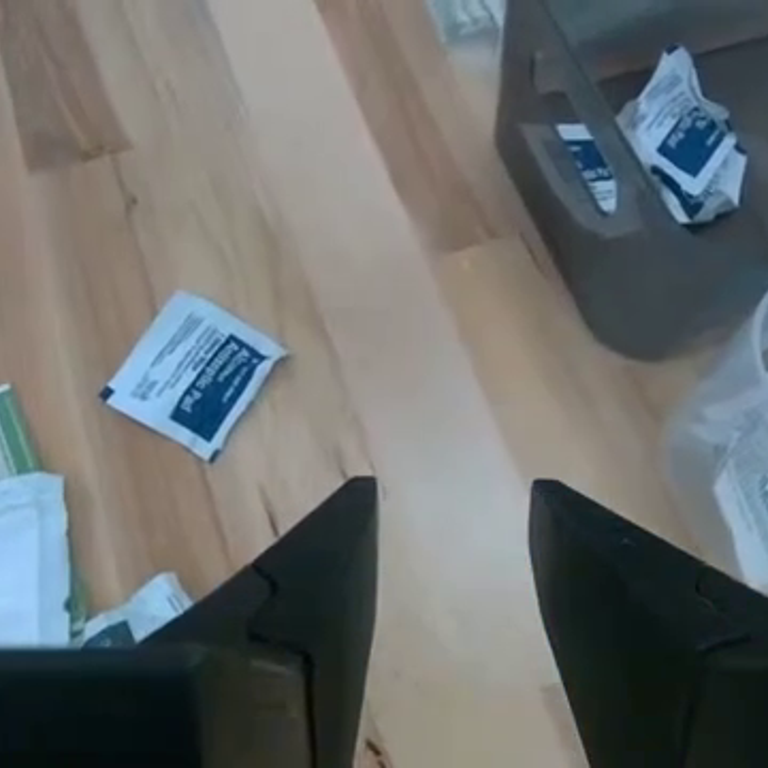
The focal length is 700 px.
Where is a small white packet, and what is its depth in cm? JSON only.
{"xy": [197, 370], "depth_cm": 23.6}
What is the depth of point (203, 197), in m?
0.263
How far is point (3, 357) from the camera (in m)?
0.237
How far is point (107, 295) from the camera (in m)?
0.247
